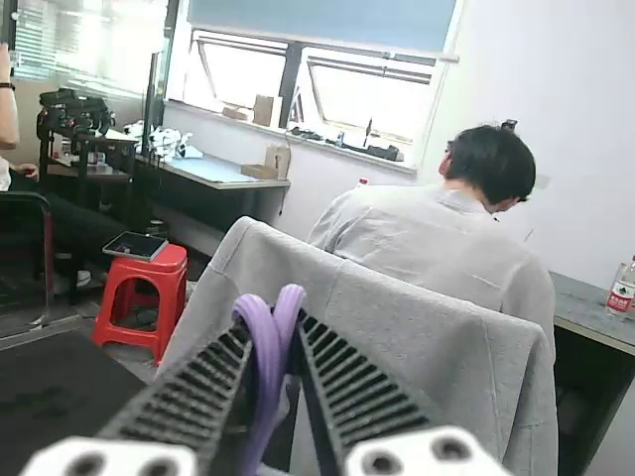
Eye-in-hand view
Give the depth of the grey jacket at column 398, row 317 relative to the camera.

57.0 cm

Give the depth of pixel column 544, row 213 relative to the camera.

202.0 cm

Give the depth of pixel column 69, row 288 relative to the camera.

203.2 cm

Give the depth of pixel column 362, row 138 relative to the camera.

259.1 cm

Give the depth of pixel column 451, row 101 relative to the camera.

226.2 cm

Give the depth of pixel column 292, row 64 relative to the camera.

275.9 cm

